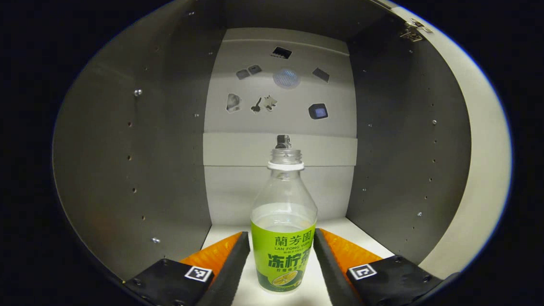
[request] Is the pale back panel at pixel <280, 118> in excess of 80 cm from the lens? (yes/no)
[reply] no
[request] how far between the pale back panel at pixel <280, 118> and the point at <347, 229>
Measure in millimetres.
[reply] 331 mm
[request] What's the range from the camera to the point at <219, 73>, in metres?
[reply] 0.297 m
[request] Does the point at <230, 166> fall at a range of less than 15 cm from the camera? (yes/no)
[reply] no
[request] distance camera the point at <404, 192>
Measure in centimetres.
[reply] 18.4 cm
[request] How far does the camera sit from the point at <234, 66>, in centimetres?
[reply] 30.0 cm
